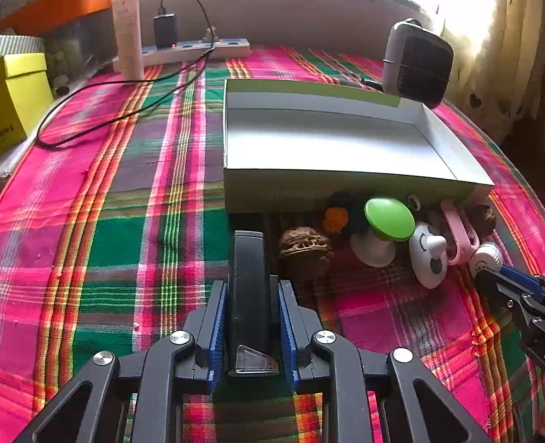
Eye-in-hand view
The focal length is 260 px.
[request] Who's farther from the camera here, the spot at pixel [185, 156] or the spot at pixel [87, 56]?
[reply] The spot at pixel [87, 56]
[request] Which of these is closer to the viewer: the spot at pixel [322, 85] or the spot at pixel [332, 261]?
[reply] The spot at pixel [332, 261]
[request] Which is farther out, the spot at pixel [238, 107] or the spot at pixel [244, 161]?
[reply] The spot at pixel [238, 107]
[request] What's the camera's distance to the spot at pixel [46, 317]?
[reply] About 97 millimetres
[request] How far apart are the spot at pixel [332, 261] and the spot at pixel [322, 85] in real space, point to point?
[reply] About 189 millimetres
